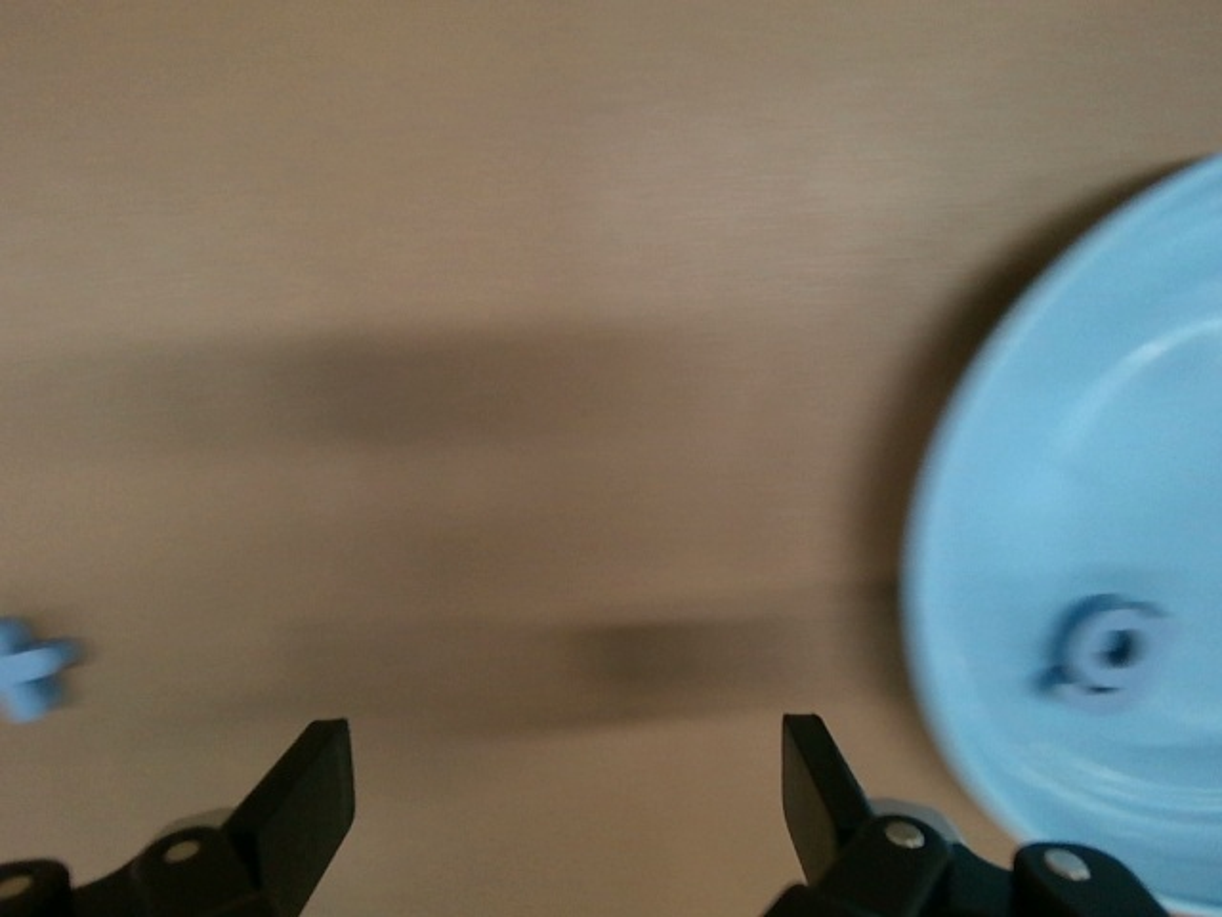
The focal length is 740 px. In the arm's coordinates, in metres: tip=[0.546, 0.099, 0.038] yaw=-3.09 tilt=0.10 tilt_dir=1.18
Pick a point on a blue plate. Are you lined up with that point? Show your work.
Blue plate: at (1062, 554)
Going straight down, the gripper lands at: (581, 643)
Error right in the picture ≈ 0.128 m
Error up in the picture ≈ 0.026 m
Picture right, in the arm's axes = (cos(yaw), sin(yaw)) = (cos(-3.09), sin(-3.09)) = (-0.999, -0.052)
Picture up, in the arm's axes = (-sin(yaw), cos(yaw)) = (0.052, -0.999)
Move = error right · picture right + error up · picture up = 0.128 · (-0.999, -0.052) + 0.026 · (0.052, -0.999) = (-0.127, -0.033) m
Goal = tip + move = (0.546, 0.099) + (-0.127, -0.033) = (0.419, 0.066) m
Distance to move = √((-0.127)² + (-0.033)²) = 0.131 m
Lined up (within 0.02 m)? 0.131 ≥ 0.02, so no
